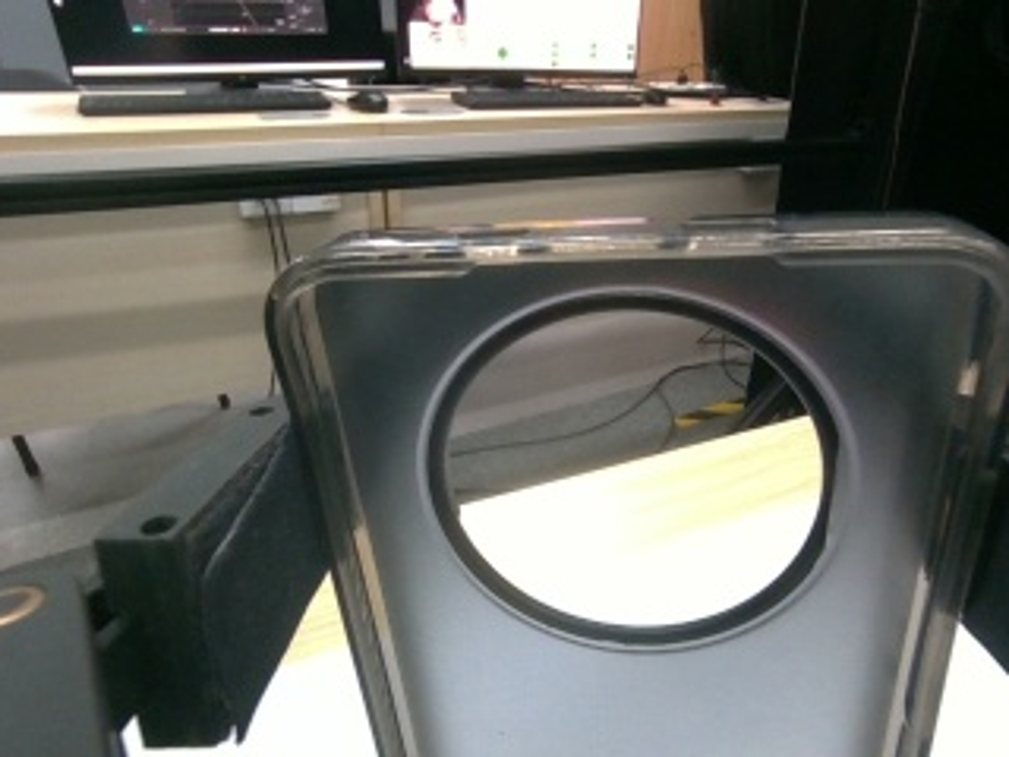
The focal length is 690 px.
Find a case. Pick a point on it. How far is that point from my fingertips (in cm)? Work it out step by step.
Where the fingertips would meet: at (611, 423), depth ≈ 11.4 cm
Case: at (878, 307), depth ≈ 7.2 cm
Forward = object depth − fingertip depth = 7.2 − 11.4 = -4.2 cm
Right of the fingertips ≈ 2.5 cm
Down from the fingertips ≈ -1.5 cm
Straight-line distance = √(forward² + right² + down²) = √((-4.2)² + 2.5² + (-1.5)²) = 5.1 cm
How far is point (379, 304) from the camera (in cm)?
7.4
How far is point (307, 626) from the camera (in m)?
0.324
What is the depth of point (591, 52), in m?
1.707
